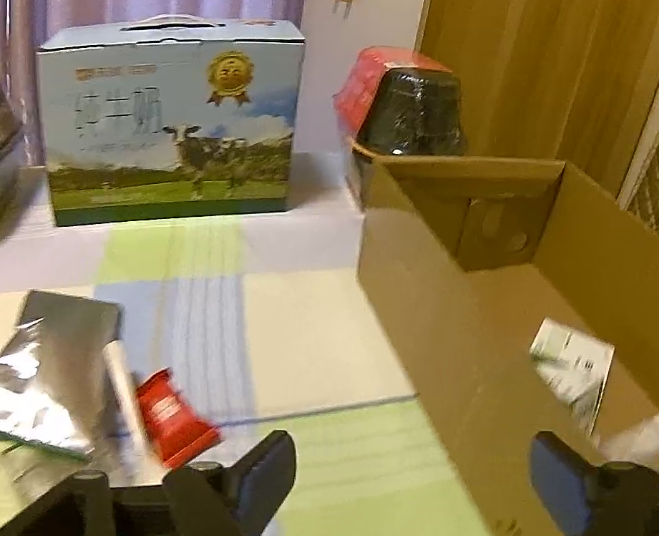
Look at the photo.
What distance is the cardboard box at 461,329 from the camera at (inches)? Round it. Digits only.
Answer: 13
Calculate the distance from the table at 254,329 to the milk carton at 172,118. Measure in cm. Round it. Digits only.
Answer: 24
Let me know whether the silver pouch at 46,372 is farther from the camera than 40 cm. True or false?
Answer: false
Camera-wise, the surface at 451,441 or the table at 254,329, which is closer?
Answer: surface at 451,441
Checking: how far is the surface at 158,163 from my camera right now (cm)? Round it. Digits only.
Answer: 55
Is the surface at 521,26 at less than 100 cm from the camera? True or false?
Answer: true
